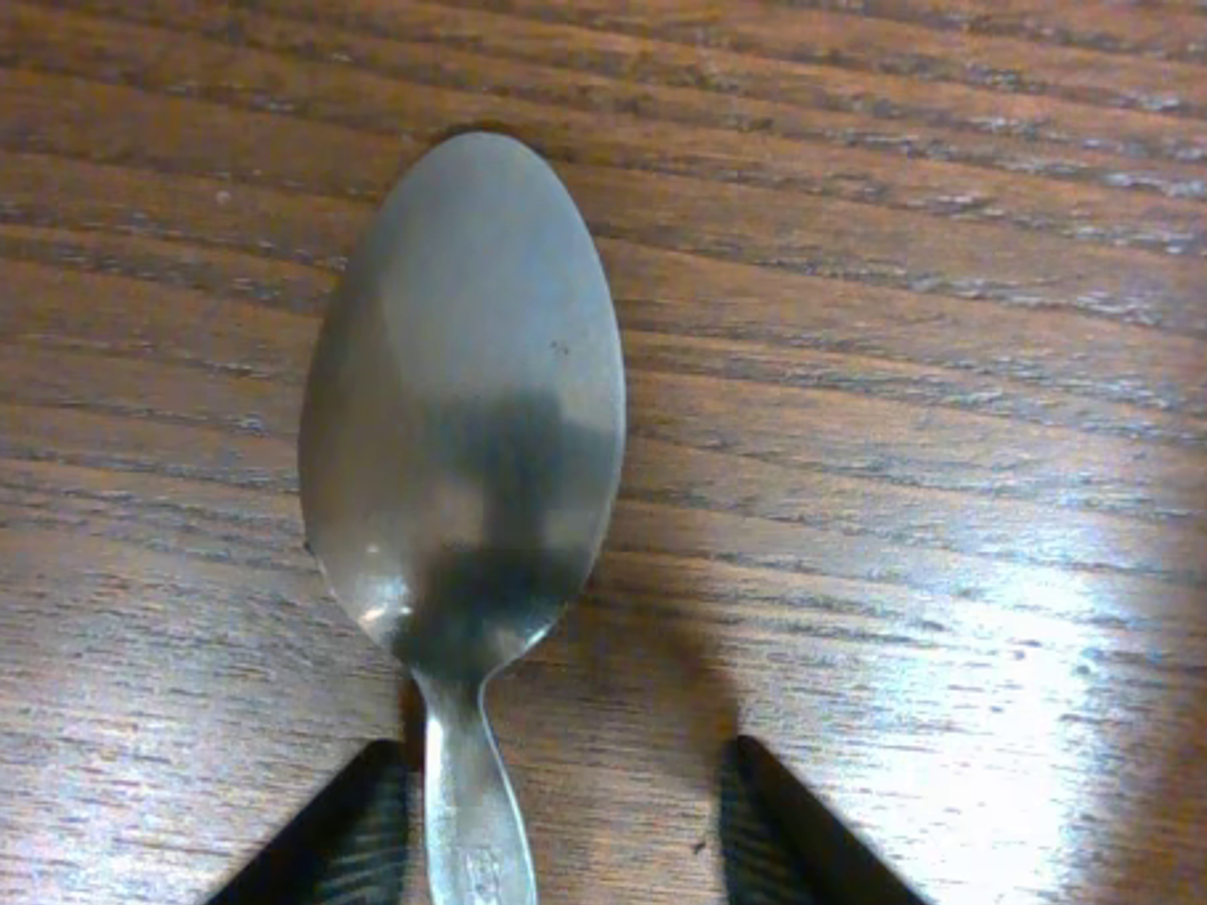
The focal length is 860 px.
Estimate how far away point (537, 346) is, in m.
0.07
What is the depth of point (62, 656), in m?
0.10
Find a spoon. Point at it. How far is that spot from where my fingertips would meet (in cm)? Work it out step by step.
Where the fingertips would meet: pixel (562, 785), depth ≈ 9.5 cm
Spoon: pixel (465, 410), depth ≈ 7.7 cm
Forward = object depth - fingertip depth = 7.7 - 9.5 = -1.8 cm
Right of the fingertips ≈ -0.8 cm
Down from the fingertips ≈ -4.0 cm
Distance = √(forward² + right² + down²) = √((-1.8)² + (-0.8)² + (-4.0)²) = 4.5 cm
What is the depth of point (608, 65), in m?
0.07
